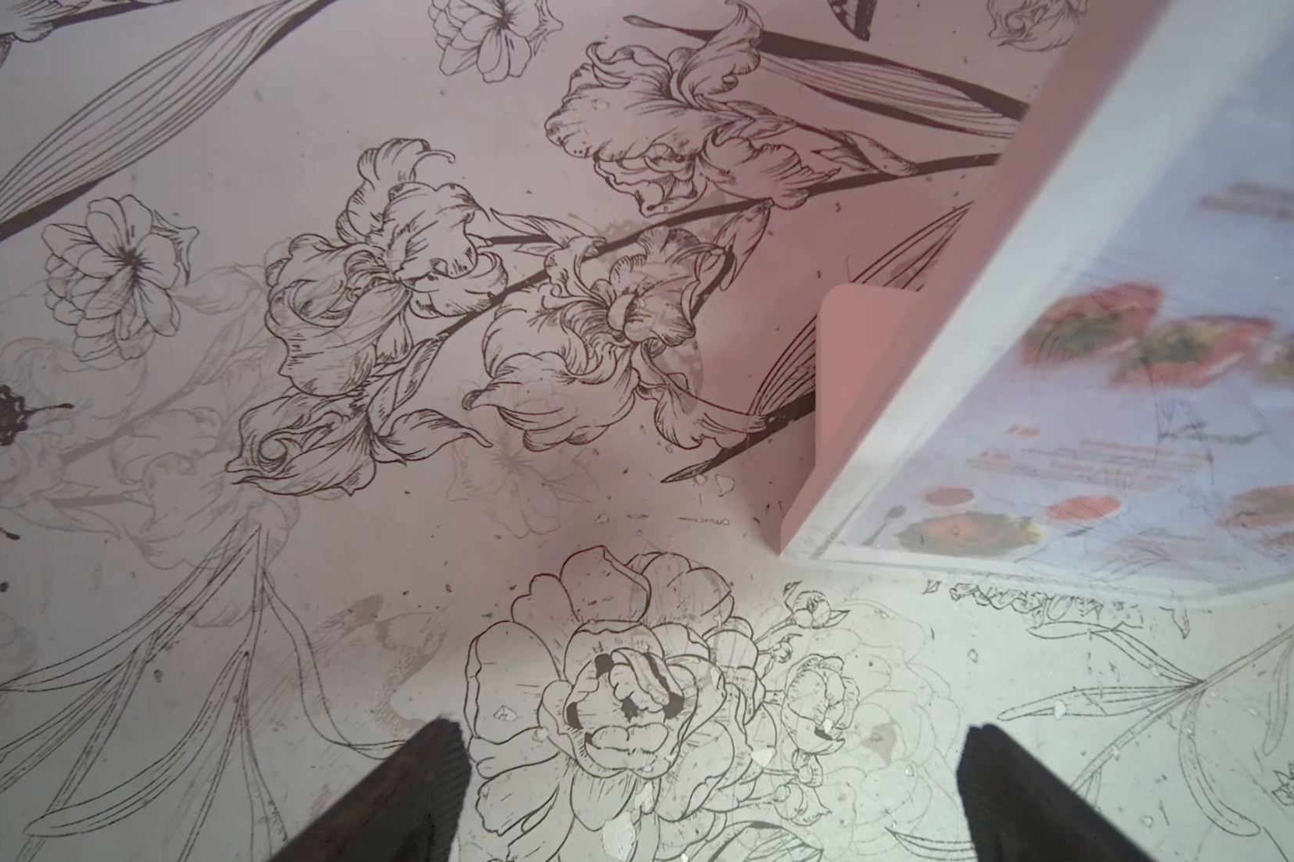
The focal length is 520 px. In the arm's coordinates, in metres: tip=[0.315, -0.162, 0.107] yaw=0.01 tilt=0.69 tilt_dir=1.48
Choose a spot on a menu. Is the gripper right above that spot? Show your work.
Menu: at (1226, 422)
Going straight down, the gripper lands at: (696, 665)
Gap right in the image: about 0.091 m
Gap up in the image: about 0.055 m
Image right, in the arm's axes = (cos(yaw), sin(yaw)) = (cos(0.01), sin(0.01)) = (1.000, 0.010)
Image up, in the arm's axes = (-sin(yaw), cos(yaw)) = (-0.010, 1.000)
Move = gap right * image right + gap up * image up = 0.091 * (1.000, 0.010) + 0.055 * (-0.010, 1.000) = (0.090, 0.056) m
Target = tip + move = (0.315, -0.162) + (0.090, 0.056) = (0.405, -0.106) m
Distance to move = sqrt(0.090^2 + 0.056^2) = 0.106 m
Lined up (within 0.02 m)? 0.106 >= 0.02, so no
